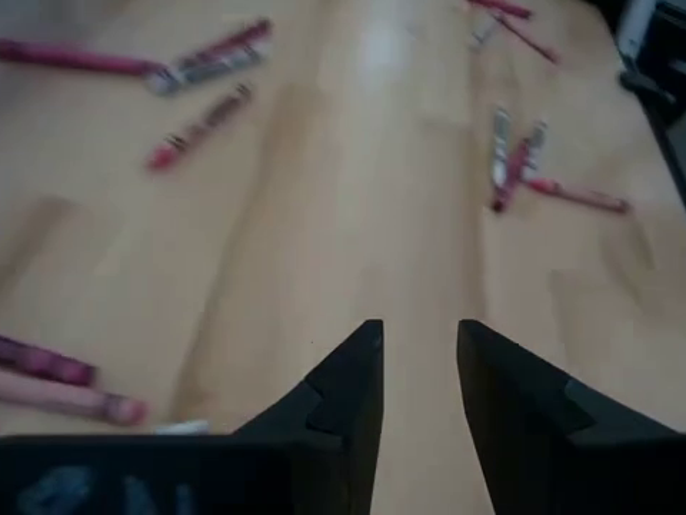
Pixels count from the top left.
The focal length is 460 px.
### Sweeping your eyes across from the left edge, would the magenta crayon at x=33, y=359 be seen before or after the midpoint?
before

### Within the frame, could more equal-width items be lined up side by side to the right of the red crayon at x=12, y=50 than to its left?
yes

